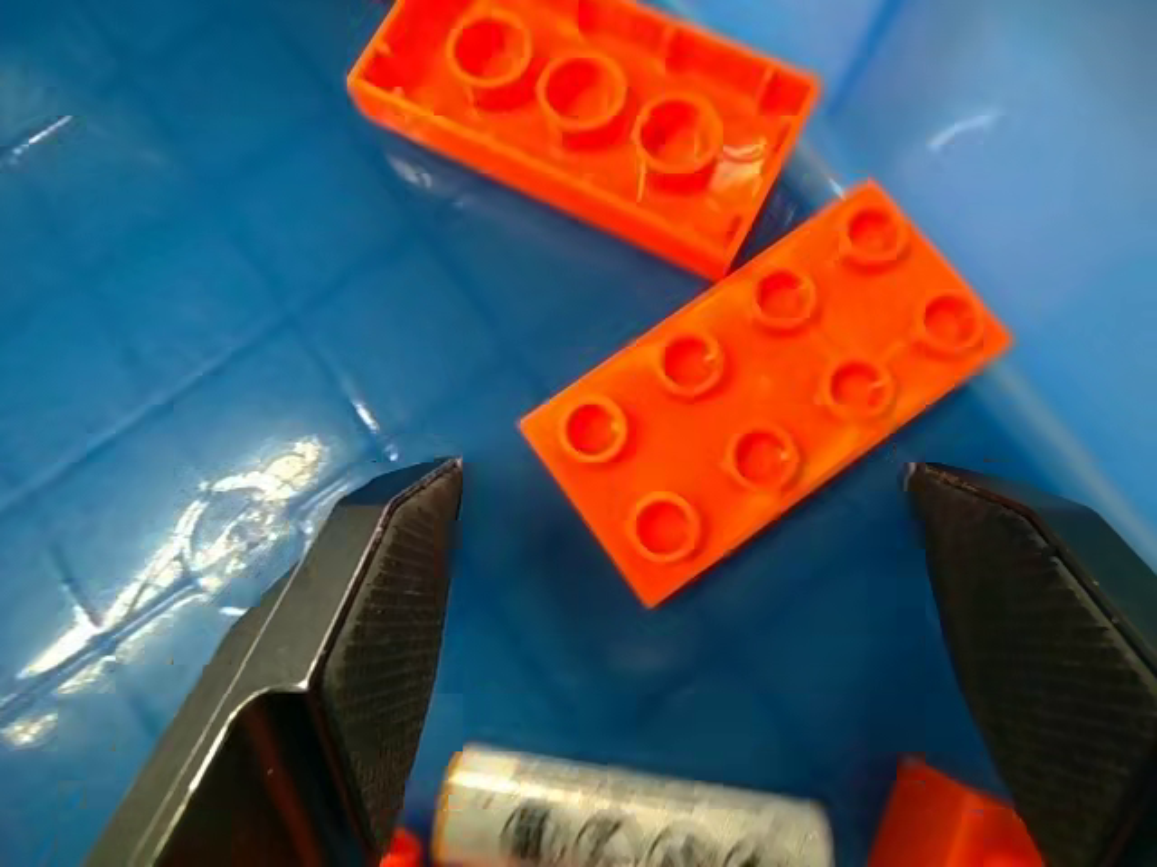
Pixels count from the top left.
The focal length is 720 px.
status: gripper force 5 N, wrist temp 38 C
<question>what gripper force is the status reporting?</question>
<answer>5 N</answer>
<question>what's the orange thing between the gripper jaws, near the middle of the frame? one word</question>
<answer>brick</answer>
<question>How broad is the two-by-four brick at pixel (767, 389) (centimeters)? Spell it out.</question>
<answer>Three centimetres.</answer>
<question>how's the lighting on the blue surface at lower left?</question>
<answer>bright glare, shiny reflections</answer>
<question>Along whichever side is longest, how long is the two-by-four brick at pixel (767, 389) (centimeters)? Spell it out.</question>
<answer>Six centimetres.</answer>
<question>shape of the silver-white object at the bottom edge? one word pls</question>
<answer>cylinder</answer>
